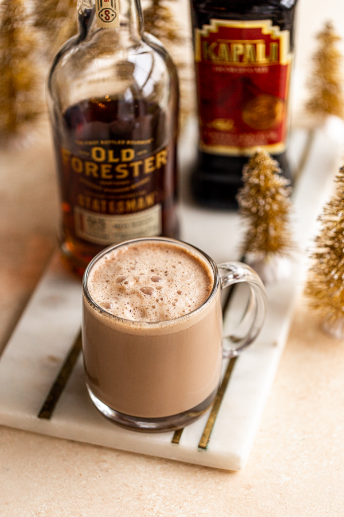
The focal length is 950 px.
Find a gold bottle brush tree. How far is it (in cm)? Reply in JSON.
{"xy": [266, 217], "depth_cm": 65.1}
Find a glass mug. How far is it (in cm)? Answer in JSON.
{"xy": [165, 351], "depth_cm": 54.0}
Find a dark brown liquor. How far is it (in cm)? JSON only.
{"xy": [115, 175], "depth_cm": 64.1}
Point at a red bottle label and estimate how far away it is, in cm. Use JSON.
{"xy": [242, 86], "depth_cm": 68.3}
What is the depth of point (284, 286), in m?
0.678
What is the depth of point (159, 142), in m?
0.646
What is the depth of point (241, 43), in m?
0.658
